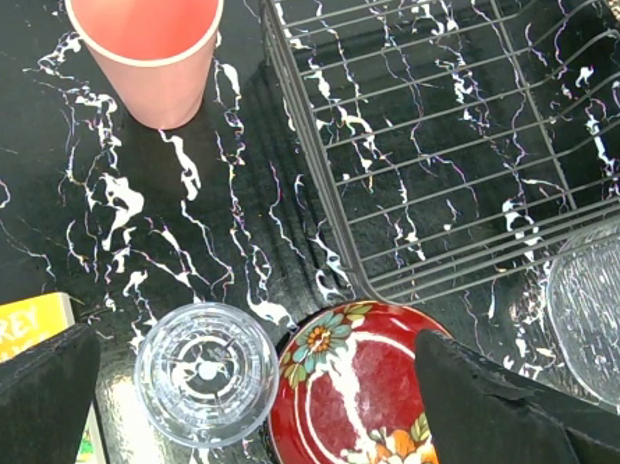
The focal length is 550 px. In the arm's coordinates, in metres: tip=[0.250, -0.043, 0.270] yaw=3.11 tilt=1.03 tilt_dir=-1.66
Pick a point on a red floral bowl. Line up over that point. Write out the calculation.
Red floral bowl: at (361, 408)
Going straight down, the gripper lands at: (228, 347)
Error right in the picture ≈ 0.099 m
Error up in the picture ≈ -0.044 m
Picture right, in the arm's axes = (cos(yaw), sin(yaw)) = (cos(3.11), sin(3.11)) = (-1.000, 0.032)
Picture up, in the arm's axes = (-sin(yaw), cos(yaw)) = (-0.032, -1.000)
Move = error right * picture right + error up * picture up = 0.099 * (-1.000, 0.032) + (-0.044) * (-0.032, -1.000) = (-0.098, 0.047) m
Goal = tip + move = (0.250, -0.043) + (-0.098, 0.047) = (0.152, 0.004) m
Distance to move = sqrt((-0.098)^2 + 0.047^2) = 0.109 m
Lined up before the move (within 0.02 m)? 0.109 >= 0.02, so no
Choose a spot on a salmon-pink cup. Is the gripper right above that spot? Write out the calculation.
Salmon-pink cup: at (148, 18)
Going straight down, the gripper lands at: (228, 347)
Error right in the picture ≈ -0.063 m
Error up in the picture ≈ 0.222 m
Picture right, in the arm's axes = (cos(yaw), sin(yaw)) = (cos(3.11), sin(3.11)) = (-1.000, 0.032)
Picture up, in the arm's axes = (-sin(yaw), cos(yaw)) = (-0.032, -1.000)
Move = error right * picture right + error up * picture up = -0.063 * (-1.000, 0.032) + 0.222 * (-0.032, -1.000) = (0.056, -0.224) m
Goal = tip + move = (0.250, -0.043) + (0.056, -0.224) = (0.306, -0.267) m
Distance to move = sqrt(0.056^2 + (-0.224)^2) = 0.231 m
Lined up (within 0.02 m)? 0.231 >= 0.02, so no
